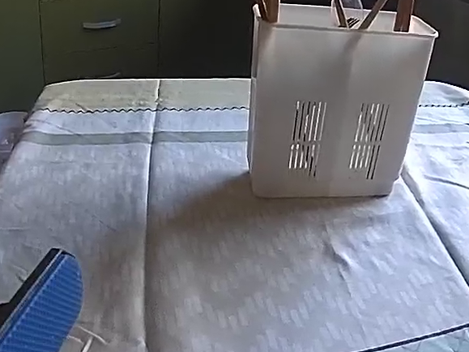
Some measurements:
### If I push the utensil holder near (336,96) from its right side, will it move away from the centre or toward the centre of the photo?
Toward the centre.

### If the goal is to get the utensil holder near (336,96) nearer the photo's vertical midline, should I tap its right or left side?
Right.

